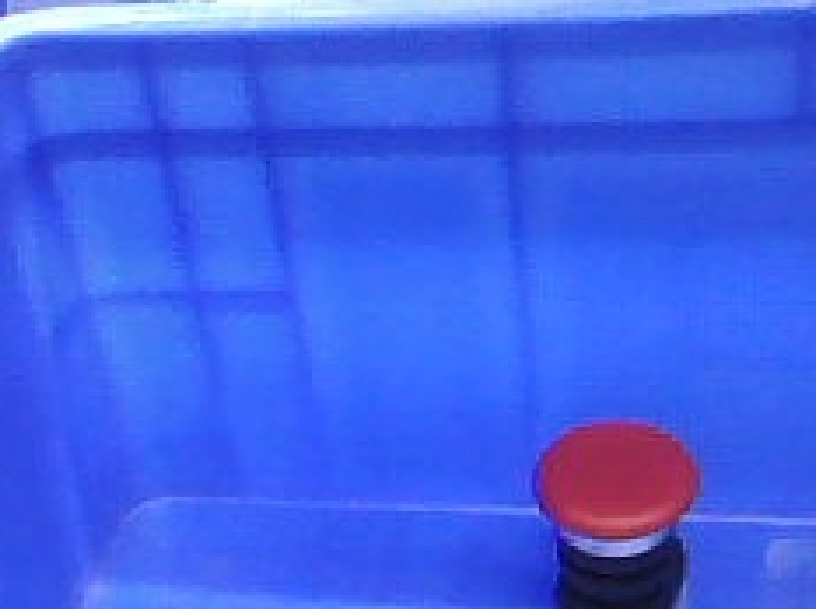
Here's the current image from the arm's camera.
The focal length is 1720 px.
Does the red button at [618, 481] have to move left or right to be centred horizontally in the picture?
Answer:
left
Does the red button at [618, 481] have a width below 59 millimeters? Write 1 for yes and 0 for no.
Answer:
1
